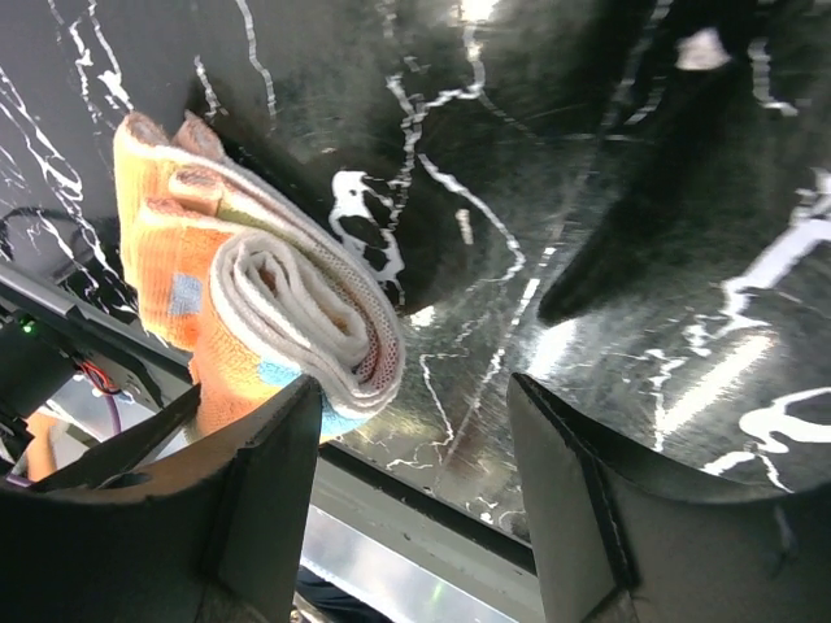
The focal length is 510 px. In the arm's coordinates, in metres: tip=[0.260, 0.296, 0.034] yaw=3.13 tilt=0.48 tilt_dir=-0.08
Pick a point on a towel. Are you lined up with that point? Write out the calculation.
Towel: at (243, 284)
Where the gripper would land: (454, 320)
Error right in the picture: about -0.051 m
Error up in the picture: about 0.022 m
Picture right, in the arm's axes = (cos(yaw), sin(yaw)) = (cos(3.13), sin(3.13)) = (-1.000, 0.012)
Picture up, in the arm's axes = (-sin(yaw), cos(yaw)) = (-0.012, -1.000)
Move = error right * picture right + error up * picture up = -0.051 * (-1.000, 0.012) + 0.022 * (-0.012, -1.000) = (0.051, -0.023) m
Goal = tip + move = (0.260, 0.296) + (0.051, -0.023) = (0.311, 0.273) m
Distance to move = sqrt(0.051^2 + (-0.023)^2) = 0.056 m
Lined up (within 0.02 m)? 0.056 >= 0.02, so no
